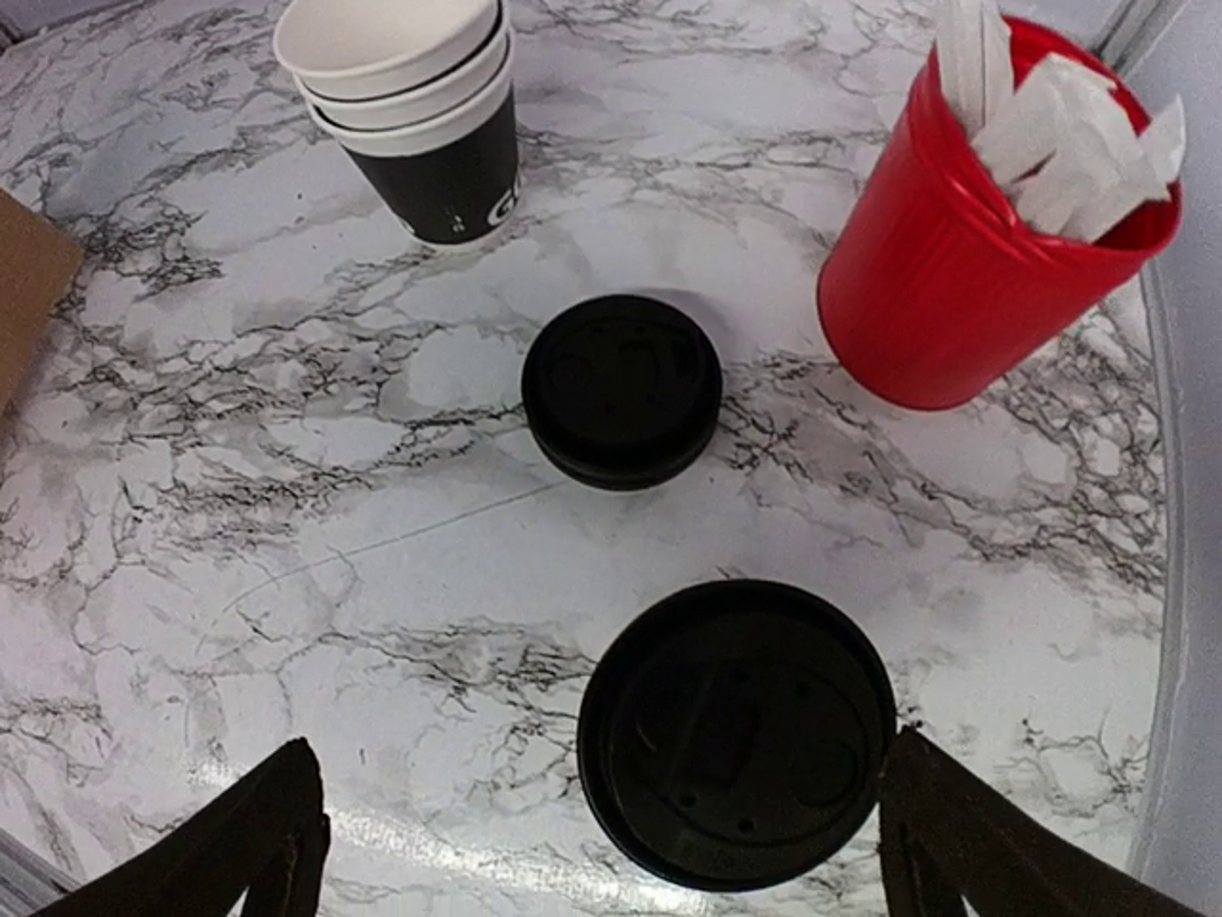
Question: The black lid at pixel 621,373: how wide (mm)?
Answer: 85 mm.

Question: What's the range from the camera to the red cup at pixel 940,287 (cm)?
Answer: 20.4 cm.

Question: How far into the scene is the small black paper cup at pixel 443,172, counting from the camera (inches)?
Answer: 9.9 in.

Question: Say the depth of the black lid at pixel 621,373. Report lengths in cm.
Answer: 27.6 cm.

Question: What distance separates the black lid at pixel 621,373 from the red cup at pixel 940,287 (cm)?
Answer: 13.3 cm.

